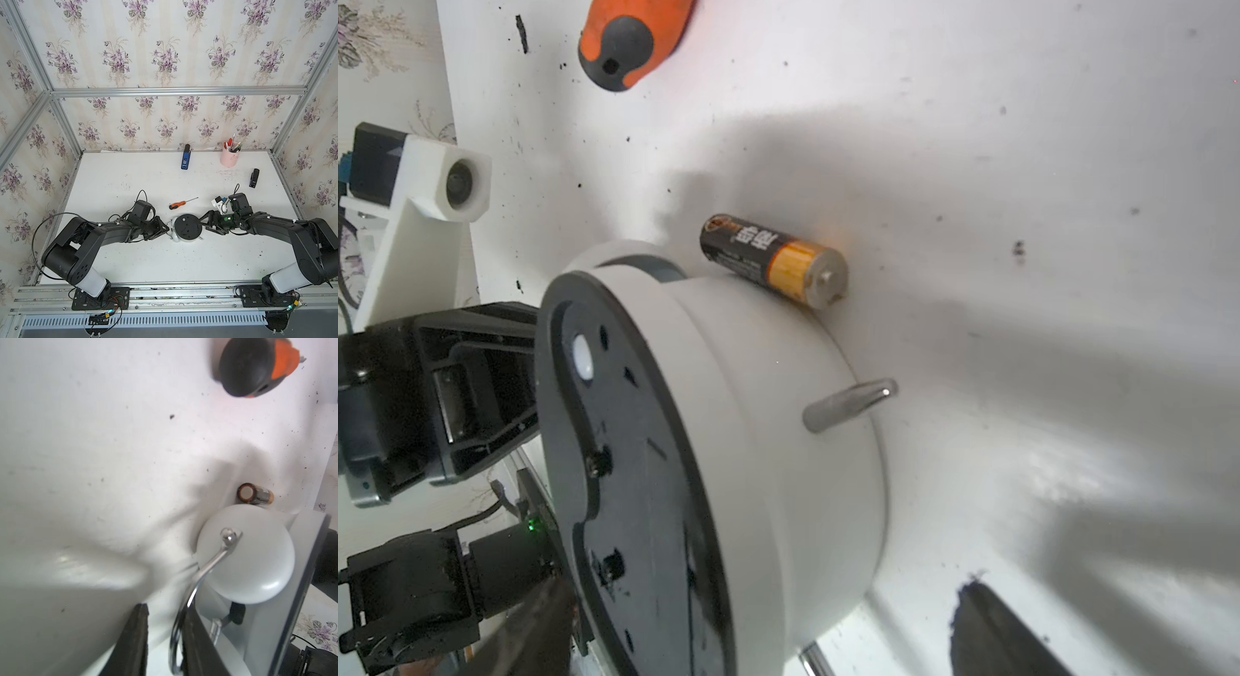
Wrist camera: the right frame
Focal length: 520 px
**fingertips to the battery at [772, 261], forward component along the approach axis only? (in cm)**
6.0

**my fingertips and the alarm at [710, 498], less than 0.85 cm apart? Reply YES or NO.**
NO

